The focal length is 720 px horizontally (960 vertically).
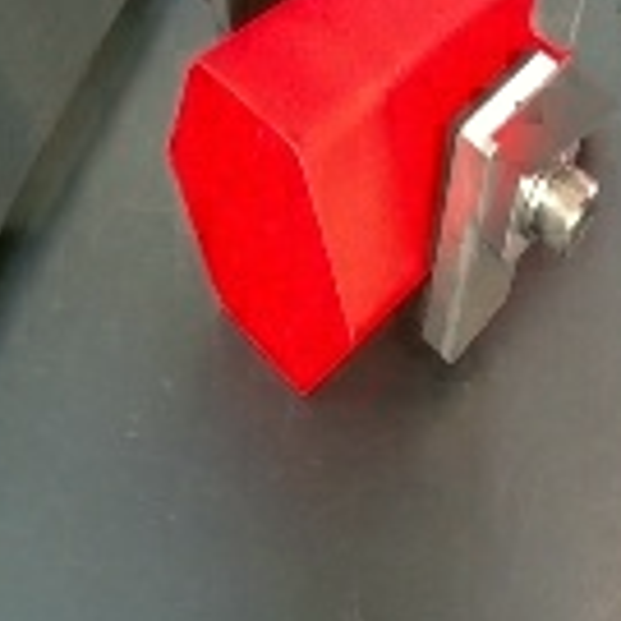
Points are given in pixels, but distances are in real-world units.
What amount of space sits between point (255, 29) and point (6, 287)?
0.07m

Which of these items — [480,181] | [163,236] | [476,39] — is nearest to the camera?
[480,181]

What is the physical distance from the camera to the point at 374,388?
0.14 metres

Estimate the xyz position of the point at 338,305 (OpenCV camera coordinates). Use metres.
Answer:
(0.005, -0.001, 0.124)

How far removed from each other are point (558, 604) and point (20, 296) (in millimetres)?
117

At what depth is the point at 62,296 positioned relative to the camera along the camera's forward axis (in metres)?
0.15

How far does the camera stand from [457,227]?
120mm

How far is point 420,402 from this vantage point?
140 millimetres

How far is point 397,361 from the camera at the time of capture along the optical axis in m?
0.15

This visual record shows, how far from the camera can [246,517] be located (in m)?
0.13

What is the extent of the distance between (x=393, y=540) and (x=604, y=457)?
1.68 inches

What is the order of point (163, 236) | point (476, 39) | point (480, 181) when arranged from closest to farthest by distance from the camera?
point (480, 181)
point (476, 39)
point (163, 236)

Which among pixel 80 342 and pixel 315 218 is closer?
pixel 315 218

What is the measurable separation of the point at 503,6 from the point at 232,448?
80 millimetres

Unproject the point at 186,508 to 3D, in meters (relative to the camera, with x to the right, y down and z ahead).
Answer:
(-0.022, 0.027, 0.128)

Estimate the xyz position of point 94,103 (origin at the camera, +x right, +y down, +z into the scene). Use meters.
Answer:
(-0.057, -0.041, 0.190)

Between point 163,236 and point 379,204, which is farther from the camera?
point 163,236

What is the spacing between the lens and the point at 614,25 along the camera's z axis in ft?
0.33

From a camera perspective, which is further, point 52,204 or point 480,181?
point 52,204

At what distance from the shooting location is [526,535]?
12.6cm

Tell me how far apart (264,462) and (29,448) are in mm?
44

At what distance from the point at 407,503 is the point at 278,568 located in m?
0.03

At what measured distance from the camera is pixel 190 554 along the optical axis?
4.87 inches
